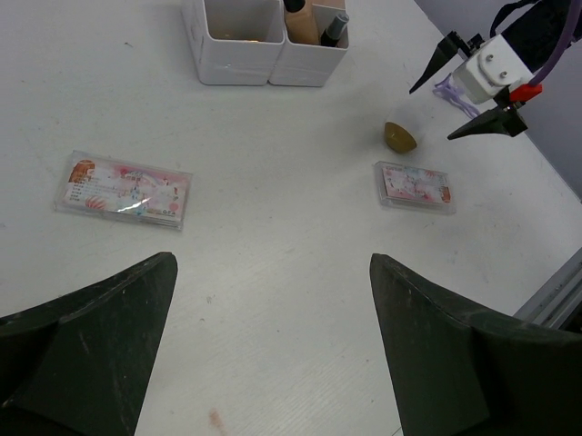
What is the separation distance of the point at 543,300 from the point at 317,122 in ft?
1.317

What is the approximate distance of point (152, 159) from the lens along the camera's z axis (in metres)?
0.384

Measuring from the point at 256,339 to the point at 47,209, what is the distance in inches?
9.08

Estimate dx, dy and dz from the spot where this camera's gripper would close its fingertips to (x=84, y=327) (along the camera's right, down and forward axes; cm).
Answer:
(-4.2, 0.9, -6.5)

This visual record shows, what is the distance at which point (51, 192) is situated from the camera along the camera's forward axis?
1.101ft

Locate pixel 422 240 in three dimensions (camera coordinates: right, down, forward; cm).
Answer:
(18.0, 2.5, 46.5)

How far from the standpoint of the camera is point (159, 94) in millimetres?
421

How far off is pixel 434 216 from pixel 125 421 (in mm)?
465

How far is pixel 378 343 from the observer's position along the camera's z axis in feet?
1.262

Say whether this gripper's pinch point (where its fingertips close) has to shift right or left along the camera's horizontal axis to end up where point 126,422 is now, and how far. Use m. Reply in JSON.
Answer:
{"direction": "left", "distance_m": 0.042}

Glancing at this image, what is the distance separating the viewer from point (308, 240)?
40.8 centimetres

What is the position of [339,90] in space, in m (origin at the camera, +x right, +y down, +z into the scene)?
(0.083, -0.196, 0.531)

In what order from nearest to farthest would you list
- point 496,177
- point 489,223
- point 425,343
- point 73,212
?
point 425,343
point 73,212
point 489,223
point 496,177

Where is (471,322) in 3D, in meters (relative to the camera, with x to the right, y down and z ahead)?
(0.040, 0.022, 0.076)

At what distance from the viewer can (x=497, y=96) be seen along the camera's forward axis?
33.0 cm

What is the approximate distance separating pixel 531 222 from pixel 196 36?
0.556 meters

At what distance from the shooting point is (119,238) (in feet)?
1.114

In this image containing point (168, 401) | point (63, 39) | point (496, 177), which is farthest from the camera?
point (496, 177)

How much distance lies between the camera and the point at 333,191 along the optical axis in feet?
1.473

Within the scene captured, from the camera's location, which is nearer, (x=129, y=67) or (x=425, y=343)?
(x=425, y=343)

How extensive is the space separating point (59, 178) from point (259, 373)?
268mm

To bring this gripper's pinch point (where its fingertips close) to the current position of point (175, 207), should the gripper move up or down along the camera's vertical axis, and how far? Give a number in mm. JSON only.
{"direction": "up", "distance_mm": 31}

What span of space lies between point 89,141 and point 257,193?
0.185 metres

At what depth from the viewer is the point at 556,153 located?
2.202 feet

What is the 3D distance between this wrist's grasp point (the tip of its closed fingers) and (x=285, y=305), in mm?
229

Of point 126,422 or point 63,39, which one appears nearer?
point 126,422

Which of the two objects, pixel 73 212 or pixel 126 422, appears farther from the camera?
pixel 73 212
